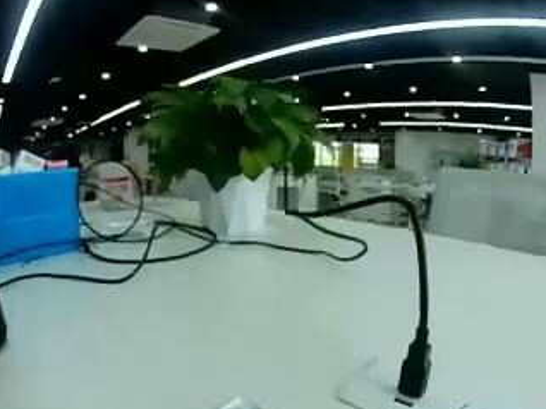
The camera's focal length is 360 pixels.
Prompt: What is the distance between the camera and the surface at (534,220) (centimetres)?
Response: Its depth is about 65.1 centimetres.

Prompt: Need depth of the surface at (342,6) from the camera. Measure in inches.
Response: 135.3 inches or so.

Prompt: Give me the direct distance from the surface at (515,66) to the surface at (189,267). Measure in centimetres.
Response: They're about 523.9 centimetres apart.

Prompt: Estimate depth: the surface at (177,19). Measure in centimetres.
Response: That's 347.6 centimetres.

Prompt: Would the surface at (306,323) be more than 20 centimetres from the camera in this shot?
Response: Yes.

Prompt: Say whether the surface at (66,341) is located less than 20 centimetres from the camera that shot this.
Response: No.

